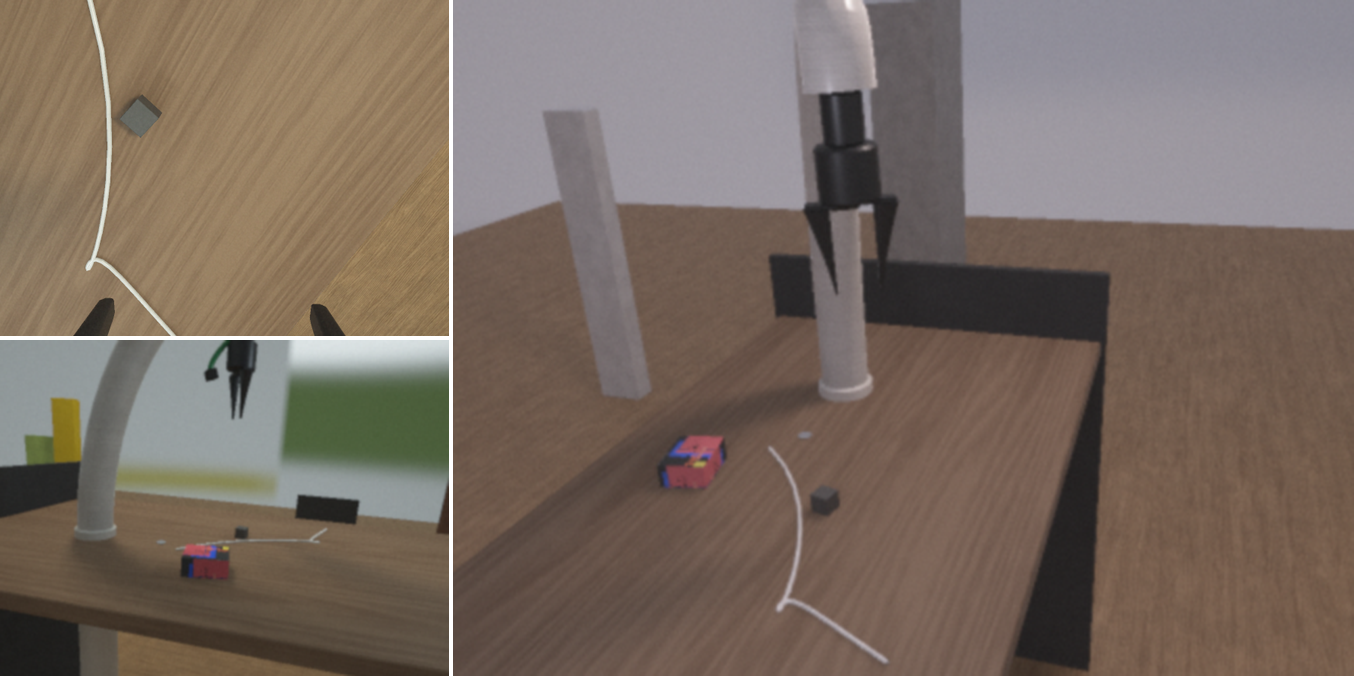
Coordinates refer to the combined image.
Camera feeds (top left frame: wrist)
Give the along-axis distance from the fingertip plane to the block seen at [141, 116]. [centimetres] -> 26.0
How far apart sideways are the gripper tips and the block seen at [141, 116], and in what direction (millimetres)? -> left: 69
